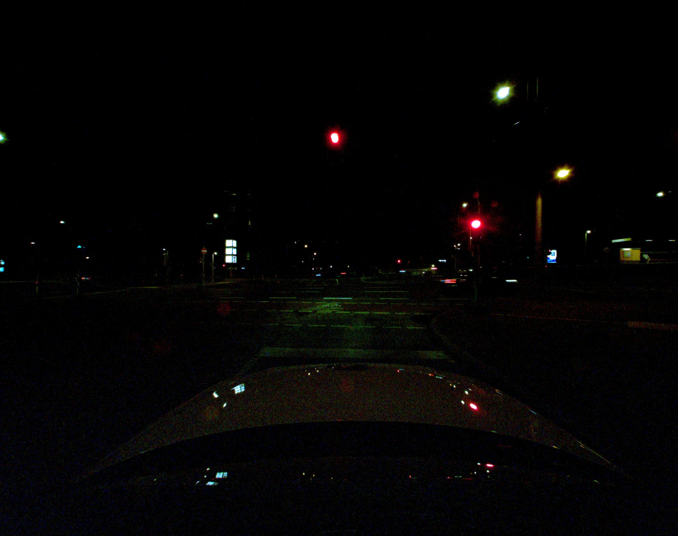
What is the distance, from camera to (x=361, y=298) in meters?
13.4

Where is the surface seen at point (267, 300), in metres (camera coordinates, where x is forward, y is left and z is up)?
(12.32, 3.69, -1.65)

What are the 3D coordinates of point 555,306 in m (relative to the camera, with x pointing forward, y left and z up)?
(8.92, -7.46, -1.40)

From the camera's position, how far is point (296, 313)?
8.80 metres

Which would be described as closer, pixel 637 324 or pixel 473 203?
pixel 637 324

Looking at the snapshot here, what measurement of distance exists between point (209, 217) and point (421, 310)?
2476 inches

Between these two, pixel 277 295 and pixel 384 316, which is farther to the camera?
pixel 277 295

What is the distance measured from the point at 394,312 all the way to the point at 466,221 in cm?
4717

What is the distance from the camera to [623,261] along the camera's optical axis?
31.9 metres

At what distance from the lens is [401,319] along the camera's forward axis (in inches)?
305

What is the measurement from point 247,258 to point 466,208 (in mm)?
48216

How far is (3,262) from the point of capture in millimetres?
55202

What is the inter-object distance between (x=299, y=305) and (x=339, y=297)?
351 centimetres

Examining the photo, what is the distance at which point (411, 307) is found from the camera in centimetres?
1011

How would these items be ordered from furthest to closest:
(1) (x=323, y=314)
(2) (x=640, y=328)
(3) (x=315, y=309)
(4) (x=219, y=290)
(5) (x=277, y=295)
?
1. (4) (x=219, y=290)
2. (5) (x=277, y=295)
3. (3) (x=315, y=309)
4. (1) (x=323, y=314)
5. (2) (x=640, y=328)

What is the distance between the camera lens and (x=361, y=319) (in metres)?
7.84

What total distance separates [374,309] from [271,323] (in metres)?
4.10

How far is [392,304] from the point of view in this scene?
1105 centimetres

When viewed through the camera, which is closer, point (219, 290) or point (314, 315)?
point (314, 315)

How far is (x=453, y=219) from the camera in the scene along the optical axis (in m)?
50.2

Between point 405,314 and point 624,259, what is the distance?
40.4 m

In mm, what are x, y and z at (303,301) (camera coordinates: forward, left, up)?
(12019, 1910, -1637)

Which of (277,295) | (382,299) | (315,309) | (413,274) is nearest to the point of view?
(315,309)
